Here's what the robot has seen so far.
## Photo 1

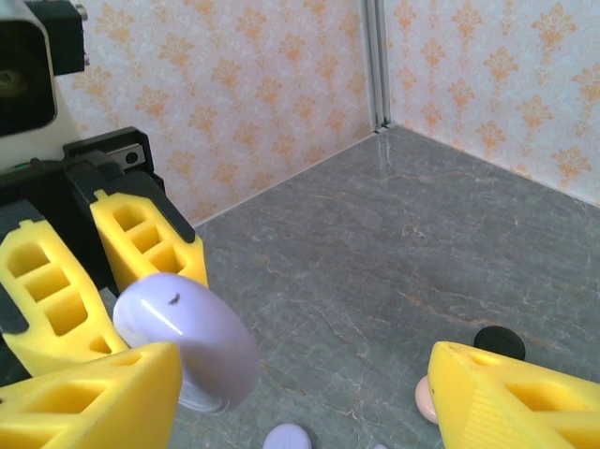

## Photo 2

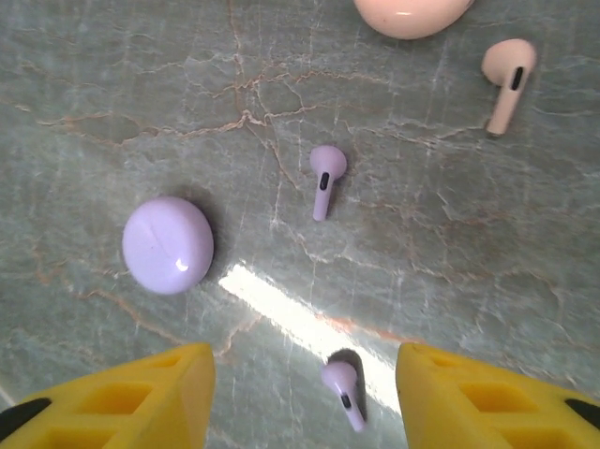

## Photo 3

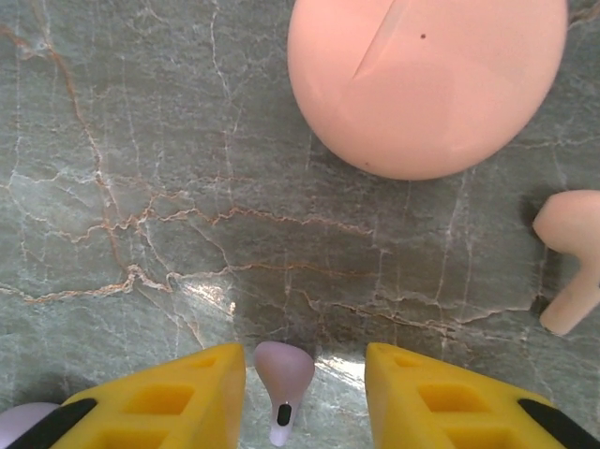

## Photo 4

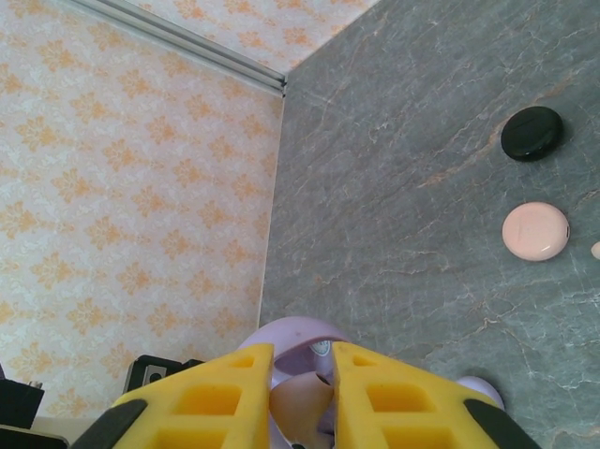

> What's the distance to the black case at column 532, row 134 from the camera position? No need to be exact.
315 millimeters
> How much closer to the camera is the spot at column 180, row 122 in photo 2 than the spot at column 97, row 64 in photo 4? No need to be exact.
465 millimeters
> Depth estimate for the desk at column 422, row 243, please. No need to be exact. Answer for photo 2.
152 millimeters
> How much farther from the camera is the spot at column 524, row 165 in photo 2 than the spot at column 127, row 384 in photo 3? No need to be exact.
68 millimeters
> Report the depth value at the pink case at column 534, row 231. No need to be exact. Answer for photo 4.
299 millimeters
